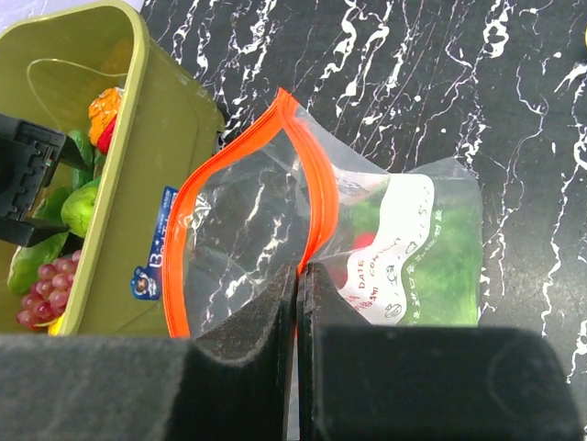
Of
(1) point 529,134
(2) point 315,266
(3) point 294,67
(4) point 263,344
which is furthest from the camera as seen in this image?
(3) point 294,67

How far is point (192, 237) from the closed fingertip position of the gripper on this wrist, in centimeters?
9.2

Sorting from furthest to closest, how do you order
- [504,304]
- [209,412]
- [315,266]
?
[504,304]
[315,266]
[209,412]

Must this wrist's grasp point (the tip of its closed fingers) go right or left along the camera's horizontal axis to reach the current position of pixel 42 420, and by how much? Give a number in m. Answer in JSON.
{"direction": "left", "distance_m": 0.021}

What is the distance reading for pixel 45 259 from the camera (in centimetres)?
50.7

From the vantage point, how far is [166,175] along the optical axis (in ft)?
1.397

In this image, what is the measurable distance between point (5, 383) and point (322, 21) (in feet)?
1.772

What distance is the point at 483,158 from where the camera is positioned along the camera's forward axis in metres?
0.374

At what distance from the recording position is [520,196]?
0.351 m

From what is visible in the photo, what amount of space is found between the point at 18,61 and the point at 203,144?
0.854 feet

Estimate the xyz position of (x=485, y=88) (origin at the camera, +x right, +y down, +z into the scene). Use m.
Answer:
(0.194, -0.133, 0.388)

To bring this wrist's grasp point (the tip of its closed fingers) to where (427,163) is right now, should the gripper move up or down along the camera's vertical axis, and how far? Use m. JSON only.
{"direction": "up", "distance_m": 0.076}

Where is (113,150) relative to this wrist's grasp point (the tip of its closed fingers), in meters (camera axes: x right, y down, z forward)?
(-0.159, -0.080, 0.208)

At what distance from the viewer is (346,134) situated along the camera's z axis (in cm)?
44.6

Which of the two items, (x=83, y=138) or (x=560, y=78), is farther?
(x=83, y=138)

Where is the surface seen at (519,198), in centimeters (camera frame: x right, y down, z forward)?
(20.8, -2.0, 35.1)

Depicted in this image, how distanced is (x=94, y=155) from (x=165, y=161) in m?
0.222

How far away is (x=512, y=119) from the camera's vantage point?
1.212 ft

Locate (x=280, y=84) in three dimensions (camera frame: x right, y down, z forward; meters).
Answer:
(-0.016, -0.173, 0.507)

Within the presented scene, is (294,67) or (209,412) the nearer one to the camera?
(209,412)

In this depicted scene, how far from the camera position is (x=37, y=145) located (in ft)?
1.359

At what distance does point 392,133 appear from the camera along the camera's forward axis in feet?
1.387

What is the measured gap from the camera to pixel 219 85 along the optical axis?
1.817ft

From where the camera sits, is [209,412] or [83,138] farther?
[83,138]

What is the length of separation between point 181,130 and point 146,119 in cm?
5.5

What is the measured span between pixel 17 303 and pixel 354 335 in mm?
610

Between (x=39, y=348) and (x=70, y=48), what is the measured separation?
1.920 ft
